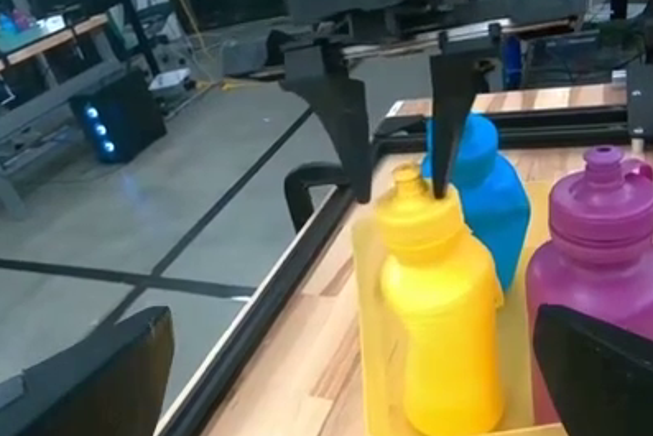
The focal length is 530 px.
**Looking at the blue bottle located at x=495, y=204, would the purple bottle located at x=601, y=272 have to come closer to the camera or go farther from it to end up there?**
farther

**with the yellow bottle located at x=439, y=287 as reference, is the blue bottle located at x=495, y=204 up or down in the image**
up

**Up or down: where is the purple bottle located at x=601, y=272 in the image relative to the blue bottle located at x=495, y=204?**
down

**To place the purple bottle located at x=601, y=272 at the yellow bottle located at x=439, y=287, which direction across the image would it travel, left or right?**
left

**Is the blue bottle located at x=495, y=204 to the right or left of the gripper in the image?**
right

